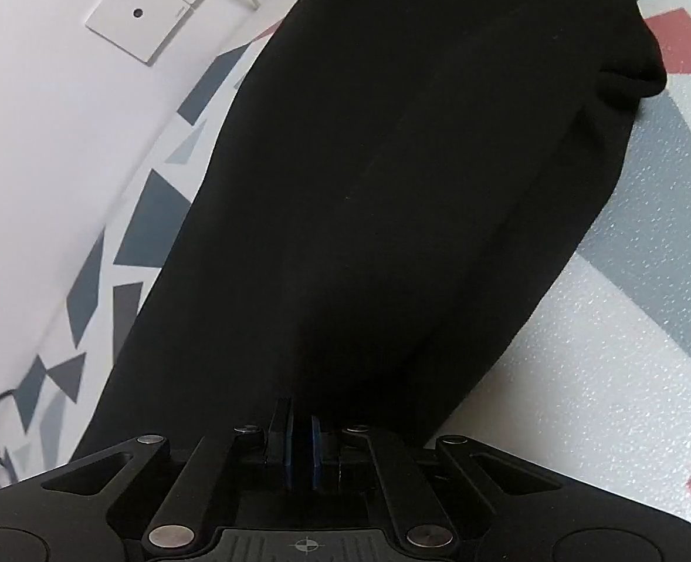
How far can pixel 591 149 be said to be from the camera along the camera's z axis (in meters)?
0.123

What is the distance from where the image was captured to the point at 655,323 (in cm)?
11.1

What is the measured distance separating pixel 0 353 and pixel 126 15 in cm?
39.2

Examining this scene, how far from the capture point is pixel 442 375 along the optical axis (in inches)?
5.23

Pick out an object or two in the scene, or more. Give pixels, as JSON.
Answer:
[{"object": "bench", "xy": [674, 259]}, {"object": "black garment", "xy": [410, 158]}]

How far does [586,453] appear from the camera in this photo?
0.111 m

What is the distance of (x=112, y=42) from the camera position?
0.290 meters

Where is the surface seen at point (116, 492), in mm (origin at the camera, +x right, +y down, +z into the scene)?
(-38, 36, 59)

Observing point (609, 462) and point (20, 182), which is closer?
point (609, 462)

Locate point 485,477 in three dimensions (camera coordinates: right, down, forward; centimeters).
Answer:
(2.6, 3.5, 7.1)

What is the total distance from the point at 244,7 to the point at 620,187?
1.147 feet

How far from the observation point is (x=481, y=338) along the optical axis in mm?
130

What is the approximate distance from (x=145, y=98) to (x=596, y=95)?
13.90 inches

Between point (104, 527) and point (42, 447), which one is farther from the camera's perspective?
point (42, 447)

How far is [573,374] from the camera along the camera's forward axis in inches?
4.88

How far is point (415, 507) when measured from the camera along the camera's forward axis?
0.062 m

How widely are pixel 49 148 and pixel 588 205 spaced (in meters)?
0.401

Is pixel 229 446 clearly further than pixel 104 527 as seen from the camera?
Yes
